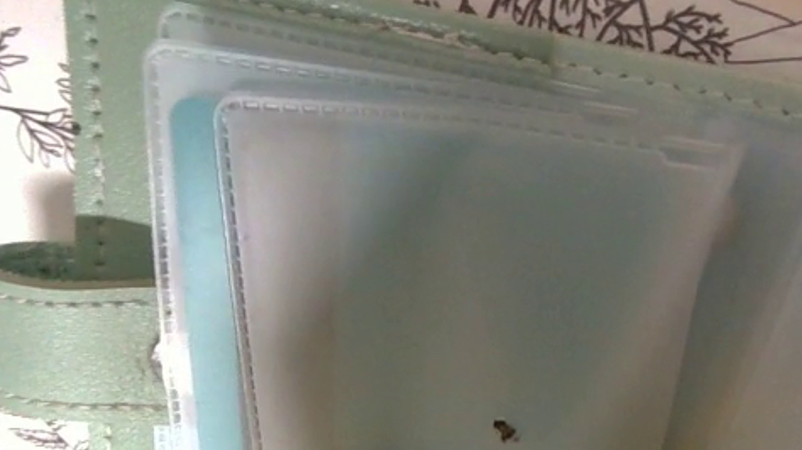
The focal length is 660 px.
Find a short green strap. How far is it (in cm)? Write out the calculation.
Position in the image: (68, 340)
Edge pixels: (13, 413), (164, 389)
Apparent span = √((164 - 13)² + (413 - 389)²) = 153 px
Actual span ≈ 2.2 cm
Distance from the camera = focal length · actual span / apparent span = 660 · 2.2 / 153 = 9.5 cm
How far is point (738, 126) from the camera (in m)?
0.074
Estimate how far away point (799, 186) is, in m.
0.074
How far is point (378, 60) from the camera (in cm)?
7.7
